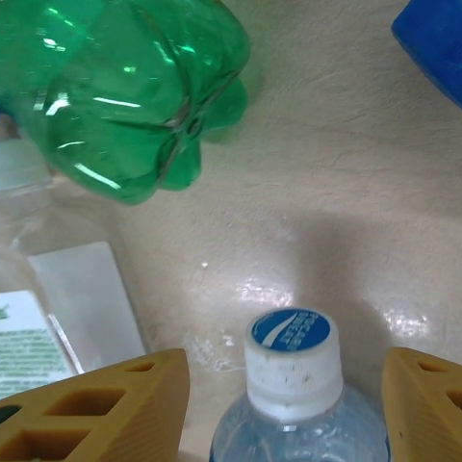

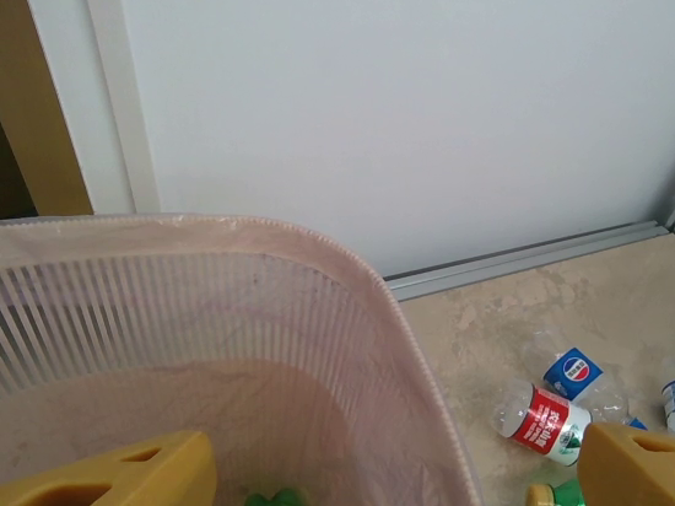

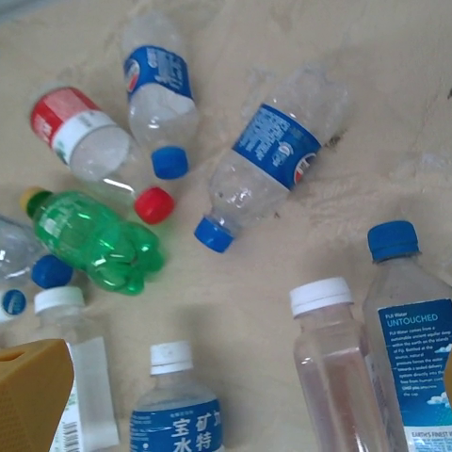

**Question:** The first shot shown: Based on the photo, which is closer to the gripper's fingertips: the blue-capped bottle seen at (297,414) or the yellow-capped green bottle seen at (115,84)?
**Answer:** blue-capped bottle

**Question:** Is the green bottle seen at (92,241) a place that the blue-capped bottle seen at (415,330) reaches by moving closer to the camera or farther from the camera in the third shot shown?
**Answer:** farther

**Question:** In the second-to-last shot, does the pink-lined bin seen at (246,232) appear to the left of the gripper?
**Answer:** yes

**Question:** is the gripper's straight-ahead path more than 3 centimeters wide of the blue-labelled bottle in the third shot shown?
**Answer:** no

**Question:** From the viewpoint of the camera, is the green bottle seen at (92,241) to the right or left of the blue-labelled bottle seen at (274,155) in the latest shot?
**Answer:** left

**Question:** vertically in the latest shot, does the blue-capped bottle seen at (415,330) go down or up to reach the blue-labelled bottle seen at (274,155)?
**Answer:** up

